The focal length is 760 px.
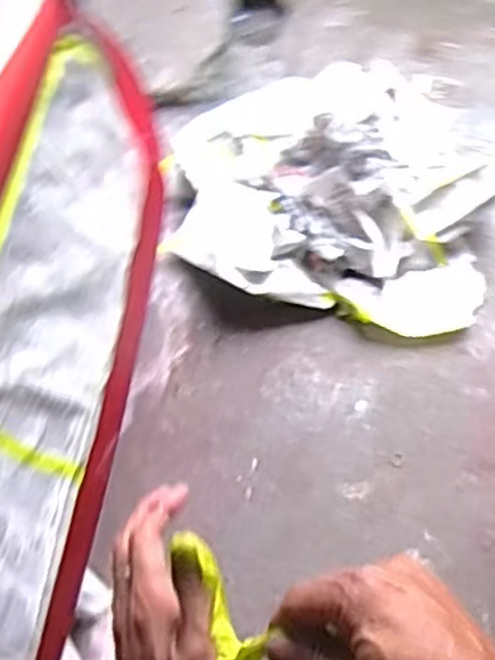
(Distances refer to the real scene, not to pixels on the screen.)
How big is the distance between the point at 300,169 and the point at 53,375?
0.793m

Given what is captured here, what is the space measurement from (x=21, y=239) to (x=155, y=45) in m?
1.099

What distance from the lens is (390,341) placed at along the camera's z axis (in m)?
1.461

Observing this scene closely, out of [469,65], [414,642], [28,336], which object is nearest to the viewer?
[414,642]

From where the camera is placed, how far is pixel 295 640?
412 mm

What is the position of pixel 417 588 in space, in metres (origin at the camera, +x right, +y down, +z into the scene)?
(0.083, 0.122, 0.382)

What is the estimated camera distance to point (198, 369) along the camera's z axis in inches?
58.70

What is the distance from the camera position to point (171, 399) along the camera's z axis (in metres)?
1.473

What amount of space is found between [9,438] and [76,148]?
35.0 cm

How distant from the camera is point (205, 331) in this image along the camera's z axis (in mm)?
1515

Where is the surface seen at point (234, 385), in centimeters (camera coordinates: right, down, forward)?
(-2.1, 9.8, 146.5)

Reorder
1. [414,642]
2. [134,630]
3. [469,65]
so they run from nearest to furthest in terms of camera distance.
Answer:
[414,642] < [134,630] < [469,65]

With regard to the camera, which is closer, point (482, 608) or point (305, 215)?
point (482, 608)

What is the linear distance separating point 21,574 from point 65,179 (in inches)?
17.33

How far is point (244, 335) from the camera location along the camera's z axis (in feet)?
4.889

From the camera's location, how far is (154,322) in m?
1.566

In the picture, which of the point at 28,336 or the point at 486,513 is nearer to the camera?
the point at 28,336

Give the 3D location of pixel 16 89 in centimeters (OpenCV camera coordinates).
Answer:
(-27.7, -29.0, 91.9)

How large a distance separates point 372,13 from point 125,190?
3.369 ft

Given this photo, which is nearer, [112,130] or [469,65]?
[112,130]

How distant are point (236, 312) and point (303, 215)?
226 mm

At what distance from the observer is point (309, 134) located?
1606mm

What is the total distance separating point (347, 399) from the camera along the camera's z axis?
1.423 m
